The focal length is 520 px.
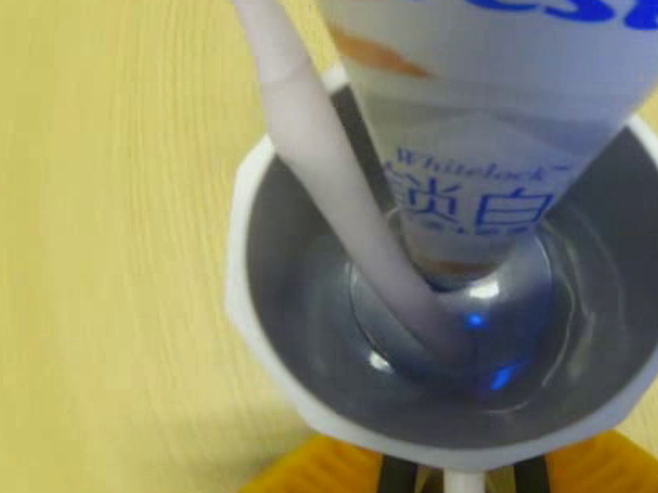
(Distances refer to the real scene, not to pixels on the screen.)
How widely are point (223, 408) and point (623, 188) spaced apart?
18.0cm

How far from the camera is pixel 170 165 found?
0.746 ft

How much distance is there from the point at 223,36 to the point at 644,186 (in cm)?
22.0

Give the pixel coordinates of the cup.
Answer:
(465, 300)

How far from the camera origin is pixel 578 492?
0.08 meters

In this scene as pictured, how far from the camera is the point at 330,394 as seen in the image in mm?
93

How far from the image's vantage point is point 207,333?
0.21m

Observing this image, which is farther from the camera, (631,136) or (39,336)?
(39,336)

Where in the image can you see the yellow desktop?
(2,236)

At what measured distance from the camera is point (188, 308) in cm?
21.4

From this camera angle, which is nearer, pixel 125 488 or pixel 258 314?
pixel 258 314

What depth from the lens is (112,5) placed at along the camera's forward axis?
256 millimetres

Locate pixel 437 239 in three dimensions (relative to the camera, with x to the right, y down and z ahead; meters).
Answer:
(0.021, -0.001, 0.097)

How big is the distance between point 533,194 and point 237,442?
18.1 centimetres

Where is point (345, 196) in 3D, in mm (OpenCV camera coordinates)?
(3, -10, 88)

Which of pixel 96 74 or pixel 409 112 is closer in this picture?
pixel 409 112

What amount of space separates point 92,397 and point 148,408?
0.103 ft

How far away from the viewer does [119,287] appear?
0.727 ft

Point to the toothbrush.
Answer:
(256,28)

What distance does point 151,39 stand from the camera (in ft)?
0.80
